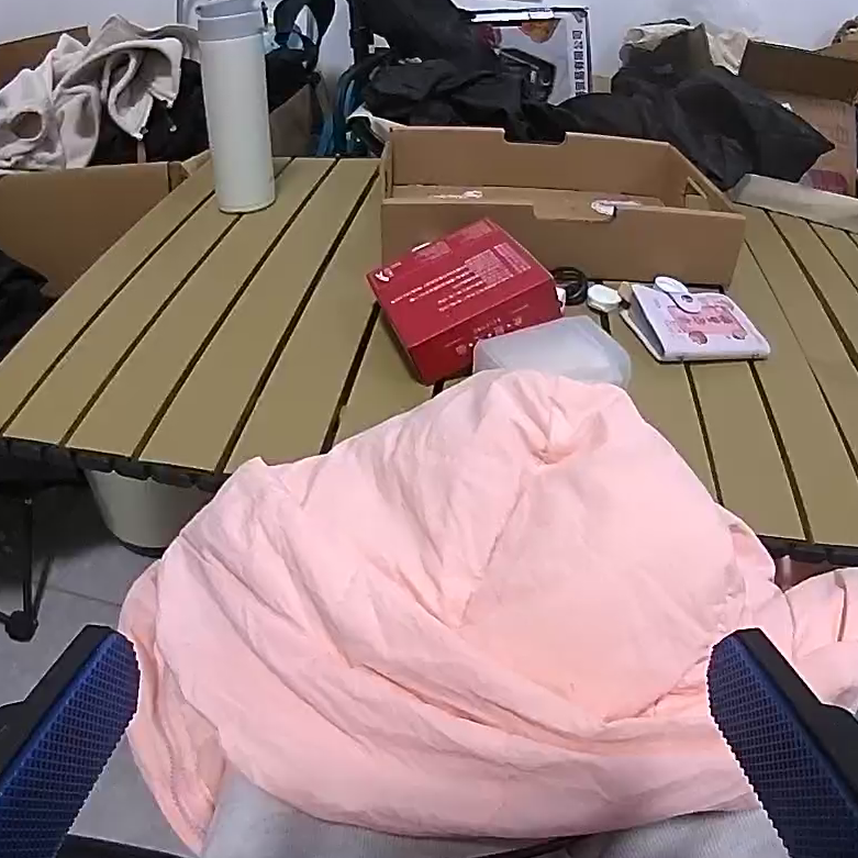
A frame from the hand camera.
Q1. Looking at the picture, what's the actual width of the red rectangular box? Use millimetres.
A1. 106

